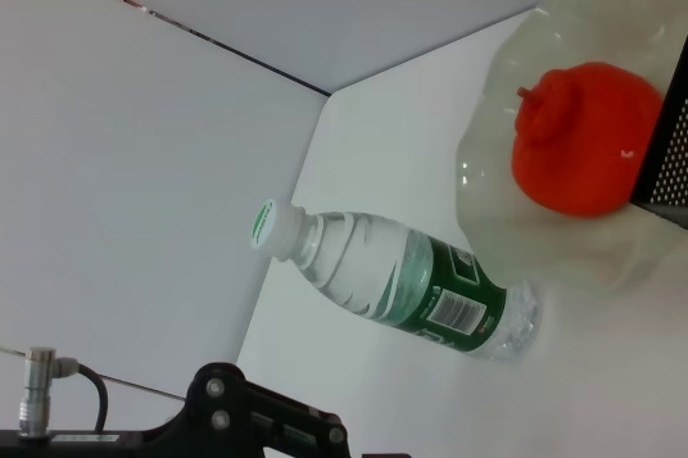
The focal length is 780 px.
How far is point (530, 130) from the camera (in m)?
0.43
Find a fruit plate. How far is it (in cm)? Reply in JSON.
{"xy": [484, 164], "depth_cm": 49.5}
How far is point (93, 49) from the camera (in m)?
0.86
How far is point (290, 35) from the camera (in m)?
0.82
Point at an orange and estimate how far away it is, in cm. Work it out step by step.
Position in the image: (585, 141)
Edge pixels: (553, 209), (602, 62)
Span in pixels = √((602 − 553)² + (209 − 62)²) = 155 px
True span ≈ 8.5 cm
Depth = focal length × true span ÷ span in pixels = 780 × 8.5 ÷ 155 = 42.8 cm
